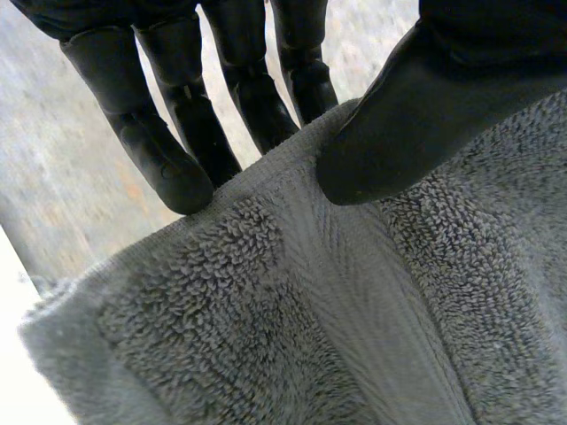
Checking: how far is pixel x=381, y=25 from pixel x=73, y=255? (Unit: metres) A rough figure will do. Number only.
0.75
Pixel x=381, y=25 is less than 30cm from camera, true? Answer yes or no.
No
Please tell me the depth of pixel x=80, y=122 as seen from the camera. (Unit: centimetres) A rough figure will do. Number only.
62
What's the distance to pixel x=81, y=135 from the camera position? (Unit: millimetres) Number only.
623
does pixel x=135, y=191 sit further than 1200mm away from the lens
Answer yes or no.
No
